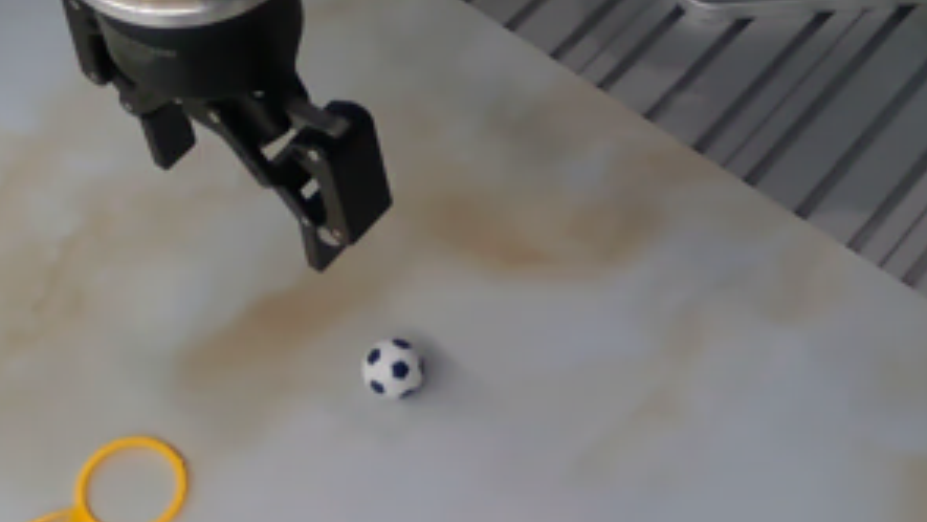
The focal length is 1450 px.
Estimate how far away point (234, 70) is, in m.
0.524
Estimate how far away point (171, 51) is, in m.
0.509
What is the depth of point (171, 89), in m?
0.528
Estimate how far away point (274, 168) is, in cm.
57.4
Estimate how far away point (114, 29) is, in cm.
51.4
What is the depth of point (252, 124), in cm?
56.1
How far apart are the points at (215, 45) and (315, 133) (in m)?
0.050
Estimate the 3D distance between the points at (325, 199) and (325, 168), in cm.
2.2
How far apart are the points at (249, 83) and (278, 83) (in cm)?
1.4
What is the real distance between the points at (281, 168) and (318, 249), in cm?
5.2
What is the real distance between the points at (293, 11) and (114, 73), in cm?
12.6
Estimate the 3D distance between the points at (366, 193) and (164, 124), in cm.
11.5
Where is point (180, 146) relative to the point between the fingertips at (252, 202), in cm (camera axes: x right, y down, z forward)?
-3.5, -2.7, 1.0
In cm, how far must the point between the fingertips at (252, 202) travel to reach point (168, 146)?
4.6
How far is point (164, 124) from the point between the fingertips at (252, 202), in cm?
5.1
